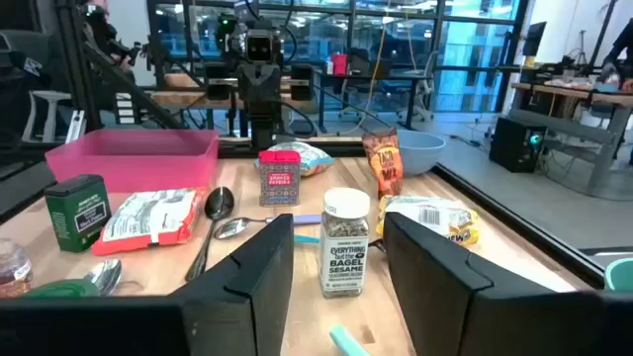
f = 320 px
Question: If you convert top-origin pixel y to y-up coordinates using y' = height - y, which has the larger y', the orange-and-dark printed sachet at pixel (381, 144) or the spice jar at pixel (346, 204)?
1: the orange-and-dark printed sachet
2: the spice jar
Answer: 1: the orange-and-dark printed sachet

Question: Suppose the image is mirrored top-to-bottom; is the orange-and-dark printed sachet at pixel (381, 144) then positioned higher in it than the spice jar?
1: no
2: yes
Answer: 1: no

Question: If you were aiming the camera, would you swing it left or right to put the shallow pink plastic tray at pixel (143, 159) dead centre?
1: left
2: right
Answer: 1: left

